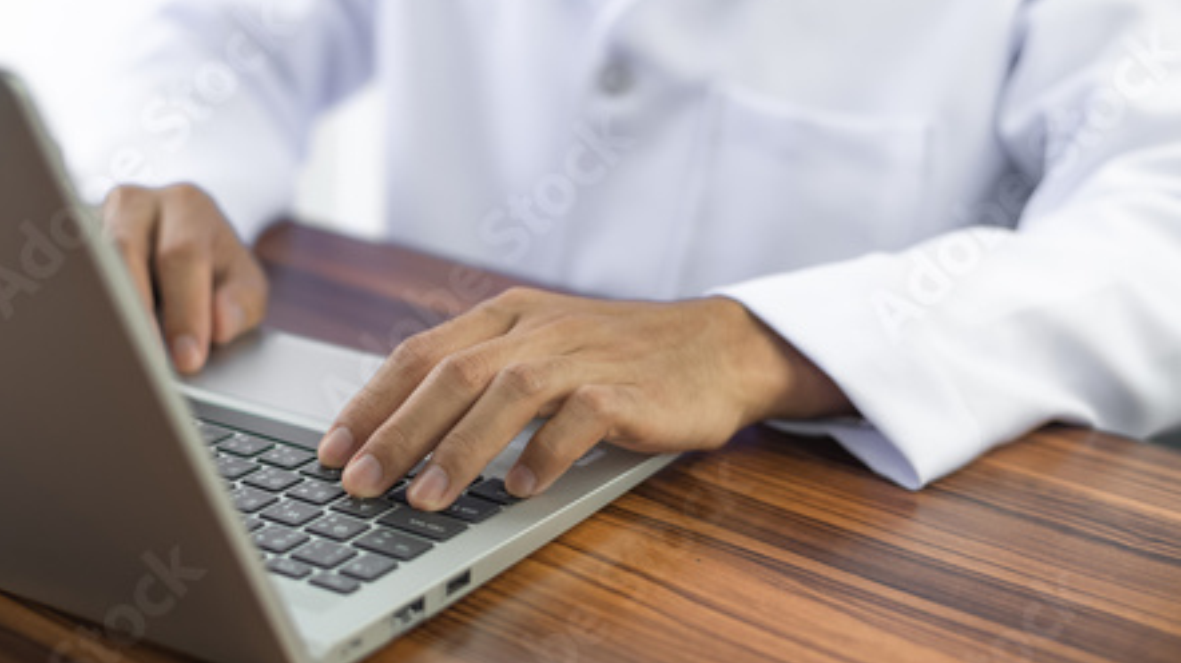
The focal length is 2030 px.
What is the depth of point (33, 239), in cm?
62.0
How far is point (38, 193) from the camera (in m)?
0.612
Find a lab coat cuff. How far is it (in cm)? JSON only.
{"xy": [867, 370], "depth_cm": 90.5}
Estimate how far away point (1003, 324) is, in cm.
95.5
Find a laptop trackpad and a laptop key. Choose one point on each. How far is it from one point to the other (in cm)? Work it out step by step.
Laptop trackpad: pixel (287, 375), depth ≈ 93.9 cm
Laptop key: pixel (423, 525), depth ≈ 77.2 cm
Offset across the image ≈ 8.6 cm
Depth offset = 93.9 - 77.2 = 16.7 cm
Straight-line distance = √(offset across the image² + depth offset²) = √(8.6² + 16.7²) = 18.8 cm
